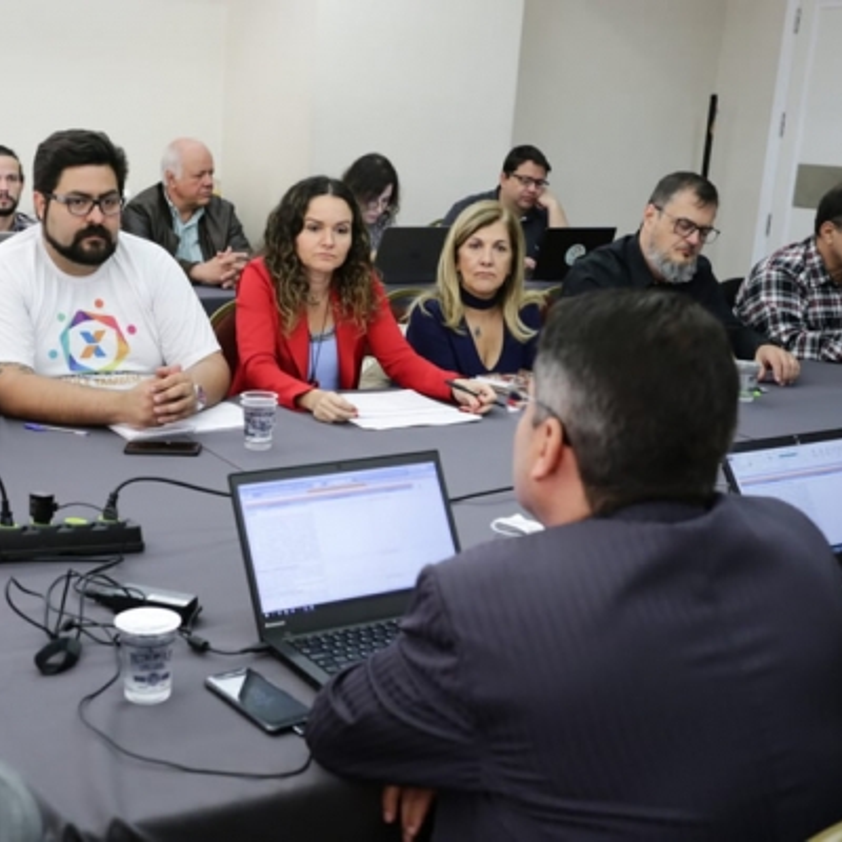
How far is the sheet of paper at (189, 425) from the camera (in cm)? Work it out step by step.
Opposite edges: (111, 430), (243, 414)
Physical size across the view ≈ 32.2 cm
Size in pixels = √((243 − 111)² + (430 − 414)²) = 133 px
Focal length ≈ 1120 px
Depth = focal length × physical size / size in pixels = 1120 × 32.2 / 133 = 271.2 cm
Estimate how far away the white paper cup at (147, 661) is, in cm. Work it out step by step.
Opposite edges: (147, 606), (147, 704)
Physical size across the view ≈ 12.2 cm
Size in pixels = 704 − 606 = 98 px
Depth = focal length × physical size / size in pixels = 1120 × 12.2 / 98 = 139.4 cm
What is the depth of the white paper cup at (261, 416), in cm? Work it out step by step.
Opposite edges: (258, 390), (258, 450)
Physical size across the view ≈ 13.7 cm
Size in pixels = 450 − 390 = 60 px
Depth = focal length × physical size / size in pixels = 1120 × 13.7 / 60 = 255.7 cm
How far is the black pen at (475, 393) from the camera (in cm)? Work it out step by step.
Opposite edges: (447, 384), (497, 395)
Physical size across the view ≈ 13.6 cm
Size in pixels = √((497 − 447)² + (395 − 384)²) = 51 px
Depth = focal length × physical size / size in pixels = 1120 × 13.6 / 51 = 298.7 cm
